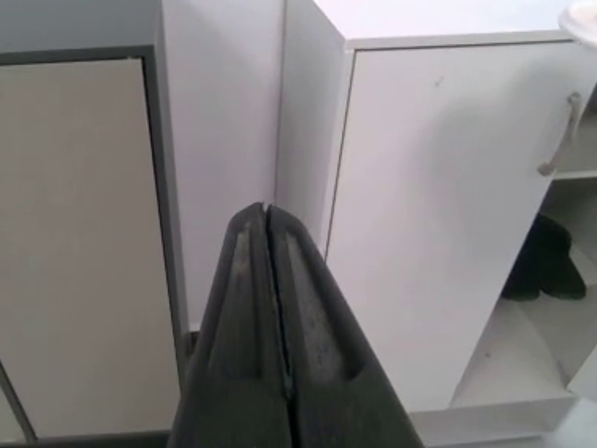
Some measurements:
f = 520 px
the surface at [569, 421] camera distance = 95.7cm
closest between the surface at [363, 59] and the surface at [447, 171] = The surface at [363, 59]
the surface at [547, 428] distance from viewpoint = 90.5cm
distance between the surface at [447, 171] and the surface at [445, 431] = 55.0cm
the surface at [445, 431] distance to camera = 89.2cm
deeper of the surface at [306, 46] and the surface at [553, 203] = The surface at [553, 203]
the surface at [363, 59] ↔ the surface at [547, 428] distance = 75.6cm
